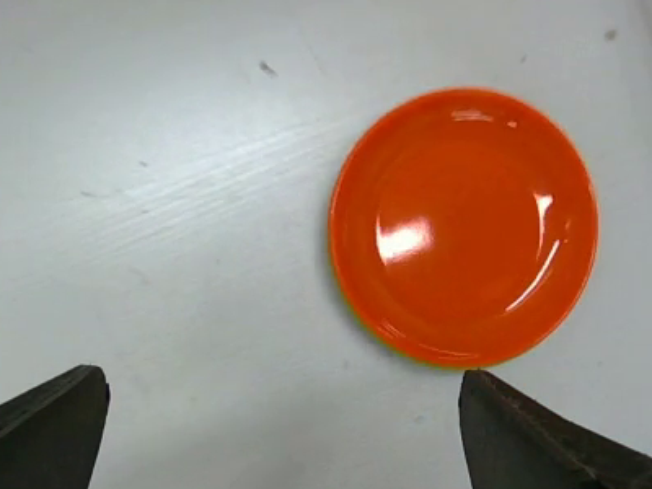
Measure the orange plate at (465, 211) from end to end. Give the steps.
True size ≈ 15.2 cm
Endpoints: (463, 88), (463, 365)
Size in the image = 365 - 88 = 277 px
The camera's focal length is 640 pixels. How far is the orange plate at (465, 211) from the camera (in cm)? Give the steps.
Distance = focal length · true size / size in the image = 640 · 15.2 / 277 = 35.1 cm
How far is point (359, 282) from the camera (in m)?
0.352
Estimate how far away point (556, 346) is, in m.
0.386
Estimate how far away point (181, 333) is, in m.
0.369
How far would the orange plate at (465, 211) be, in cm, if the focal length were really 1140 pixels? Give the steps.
Distance = focal length · true size / size in the image = 1140 · 15.2 / 277 = 62.6 cm
